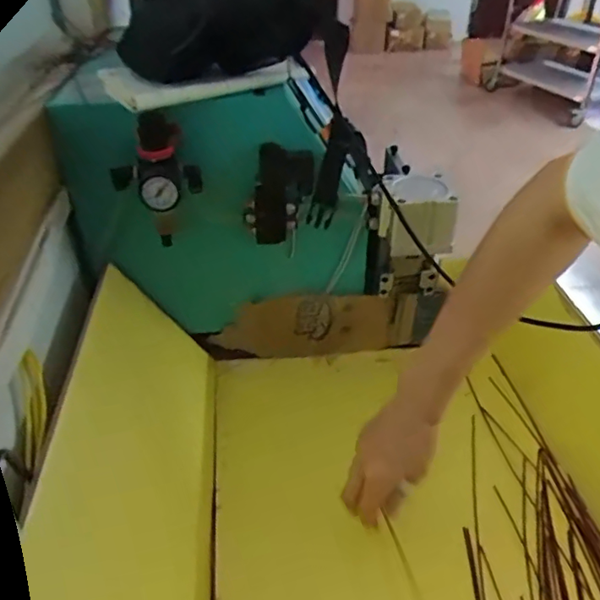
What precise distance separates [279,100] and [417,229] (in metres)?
0.210

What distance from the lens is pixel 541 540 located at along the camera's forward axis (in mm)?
568

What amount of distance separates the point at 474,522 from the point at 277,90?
507mm

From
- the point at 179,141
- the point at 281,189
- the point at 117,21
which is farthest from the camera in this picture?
the point at 117,21

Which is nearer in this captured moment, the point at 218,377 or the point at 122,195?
the point at 122,195

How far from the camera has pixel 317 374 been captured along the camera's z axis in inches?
30.21

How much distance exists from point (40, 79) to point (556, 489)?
2.428 feet

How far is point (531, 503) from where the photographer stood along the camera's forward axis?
23.59 inches

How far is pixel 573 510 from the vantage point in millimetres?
591

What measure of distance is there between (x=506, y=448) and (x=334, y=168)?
39.4 cm

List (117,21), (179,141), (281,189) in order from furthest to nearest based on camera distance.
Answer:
(117,21), (281,189), (179,141)

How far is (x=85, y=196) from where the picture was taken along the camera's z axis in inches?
22.54

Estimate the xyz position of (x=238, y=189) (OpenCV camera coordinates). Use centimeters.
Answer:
(-6.9, -12.4, 61.6)

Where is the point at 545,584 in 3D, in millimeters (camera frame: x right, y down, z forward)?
(241, 279, 537)

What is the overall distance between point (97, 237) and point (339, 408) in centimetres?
38.1

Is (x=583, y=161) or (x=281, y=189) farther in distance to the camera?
(x=281, y=189)

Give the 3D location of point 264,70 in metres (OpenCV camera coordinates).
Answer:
(-0.038, -0.247, 0.589)

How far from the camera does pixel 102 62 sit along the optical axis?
633 millimetres

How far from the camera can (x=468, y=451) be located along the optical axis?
67.2cm

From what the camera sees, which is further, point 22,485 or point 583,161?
point 22,485

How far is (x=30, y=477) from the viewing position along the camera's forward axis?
0.432 m

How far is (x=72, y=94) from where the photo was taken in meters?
0.563

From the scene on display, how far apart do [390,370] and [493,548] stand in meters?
0.273
